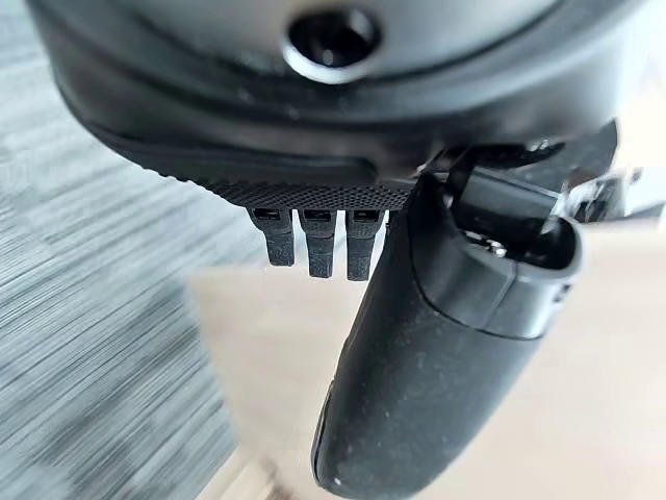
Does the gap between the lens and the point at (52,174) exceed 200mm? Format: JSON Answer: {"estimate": true}
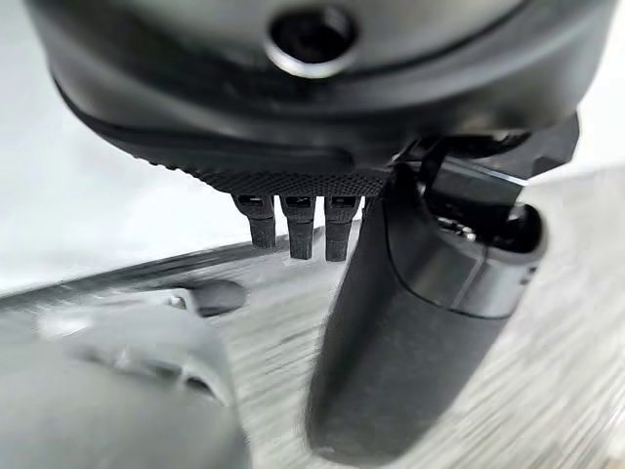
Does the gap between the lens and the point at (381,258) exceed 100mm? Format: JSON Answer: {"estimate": false}
